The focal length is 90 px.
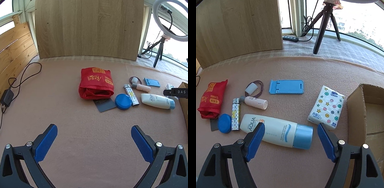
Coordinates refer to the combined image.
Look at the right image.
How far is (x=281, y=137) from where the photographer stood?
0.131 metres

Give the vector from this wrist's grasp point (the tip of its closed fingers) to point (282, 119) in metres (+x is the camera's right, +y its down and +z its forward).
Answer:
(-0.017, 0.005, 0.047)

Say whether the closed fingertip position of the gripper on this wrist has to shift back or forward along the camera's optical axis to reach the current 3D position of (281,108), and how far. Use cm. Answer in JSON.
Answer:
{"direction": "forward", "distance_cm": 5.8}

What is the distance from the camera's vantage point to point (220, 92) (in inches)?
7.73

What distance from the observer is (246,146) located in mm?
62

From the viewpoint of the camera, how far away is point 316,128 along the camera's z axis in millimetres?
159

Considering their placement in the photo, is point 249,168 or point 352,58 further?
point 352,58

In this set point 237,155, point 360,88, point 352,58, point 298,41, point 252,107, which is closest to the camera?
point 237,155

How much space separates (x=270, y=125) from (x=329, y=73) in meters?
0.192

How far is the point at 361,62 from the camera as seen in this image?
241 millimetres

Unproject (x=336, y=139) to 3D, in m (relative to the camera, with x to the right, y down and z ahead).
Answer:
(0.048, 0.045, 0.073)

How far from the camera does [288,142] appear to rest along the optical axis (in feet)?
0.421

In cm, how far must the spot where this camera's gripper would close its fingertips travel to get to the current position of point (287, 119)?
4.8

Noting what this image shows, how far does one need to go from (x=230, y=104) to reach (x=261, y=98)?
98mm

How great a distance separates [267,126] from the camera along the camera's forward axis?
143 millimetres

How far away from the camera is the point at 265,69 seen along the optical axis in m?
0.245

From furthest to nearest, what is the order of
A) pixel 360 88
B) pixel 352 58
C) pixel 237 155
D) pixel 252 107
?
pixel 352 58 > pixel 252 107 > pixel 360 88 > pixel 237 155

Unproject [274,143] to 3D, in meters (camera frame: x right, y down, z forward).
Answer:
(-0.027, 0.084, 0.136)

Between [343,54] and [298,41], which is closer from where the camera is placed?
[343,54]

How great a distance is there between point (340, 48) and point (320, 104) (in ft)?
0.936

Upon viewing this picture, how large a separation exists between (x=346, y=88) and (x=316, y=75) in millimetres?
85

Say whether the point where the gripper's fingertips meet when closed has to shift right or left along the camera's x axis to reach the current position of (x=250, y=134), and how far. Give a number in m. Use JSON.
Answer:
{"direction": "left", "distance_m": 0.044}

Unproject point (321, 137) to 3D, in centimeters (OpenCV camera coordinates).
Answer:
(3.7, 5.0, 9.1)

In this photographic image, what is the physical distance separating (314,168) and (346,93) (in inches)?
7.22

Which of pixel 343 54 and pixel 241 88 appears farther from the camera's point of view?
pixel 343 54

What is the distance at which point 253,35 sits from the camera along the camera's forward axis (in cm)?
24.6

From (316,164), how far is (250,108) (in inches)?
7.33
